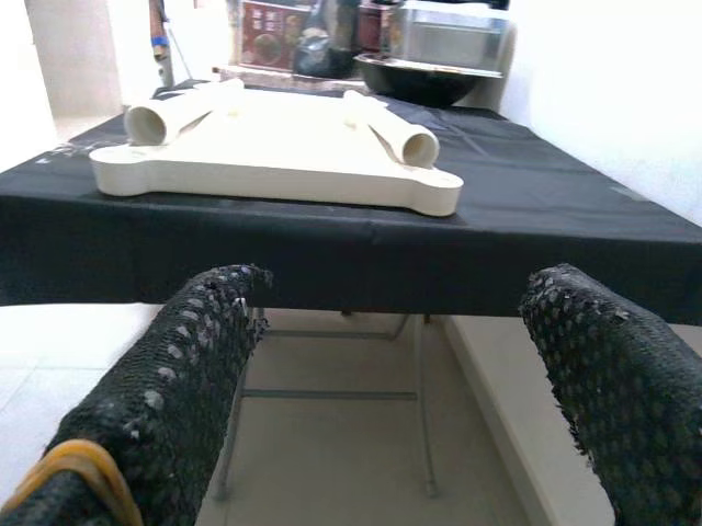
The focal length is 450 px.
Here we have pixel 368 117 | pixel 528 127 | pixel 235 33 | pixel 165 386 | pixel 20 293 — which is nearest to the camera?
pixel 165 386

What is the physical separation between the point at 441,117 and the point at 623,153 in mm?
407

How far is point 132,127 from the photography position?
0.472m

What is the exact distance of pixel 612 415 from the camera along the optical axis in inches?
2.71

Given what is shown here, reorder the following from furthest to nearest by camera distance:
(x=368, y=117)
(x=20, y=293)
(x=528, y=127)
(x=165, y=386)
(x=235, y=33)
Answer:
(x=235, y=33), (x=528, y=127), (x=368, y=117), (x=20, y=293), (x=165, y=386)

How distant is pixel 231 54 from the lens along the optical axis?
1477 millimetres

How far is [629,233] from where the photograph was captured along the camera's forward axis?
0.482 metres

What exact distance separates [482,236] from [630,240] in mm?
162

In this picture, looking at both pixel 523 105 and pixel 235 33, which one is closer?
pixel 523 105

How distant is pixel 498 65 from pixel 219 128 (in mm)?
836

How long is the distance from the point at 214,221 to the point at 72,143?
11.77 inches

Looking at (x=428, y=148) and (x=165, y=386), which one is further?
(x=428, y=148)

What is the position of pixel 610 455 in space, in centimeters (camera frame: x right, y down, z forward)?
(4.0, 3.0, 6.8)

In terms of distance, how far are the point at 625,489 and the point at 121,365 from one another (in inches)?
3.00

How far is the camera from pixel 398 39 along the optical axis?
1.178 m

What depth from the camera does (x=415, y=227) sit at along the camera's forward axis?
45.0cm

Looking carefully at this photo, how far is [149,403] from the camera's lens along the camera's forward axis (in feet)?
0.203

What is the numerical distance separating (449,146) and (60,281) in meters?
0.605

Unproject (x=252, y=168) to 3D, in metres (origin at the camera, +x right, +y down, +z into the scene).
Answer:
(-0.100, -0.093, 0.455)

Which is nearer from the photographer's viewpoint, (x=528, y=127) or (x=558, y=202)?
(x=558, y=202)

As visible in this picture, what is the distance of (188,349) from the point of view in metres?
0.068

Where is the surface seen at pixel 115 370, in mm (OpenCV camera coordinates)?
(-34, 16, 64)

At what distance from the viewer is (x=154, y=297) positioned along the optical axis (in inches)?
17.68
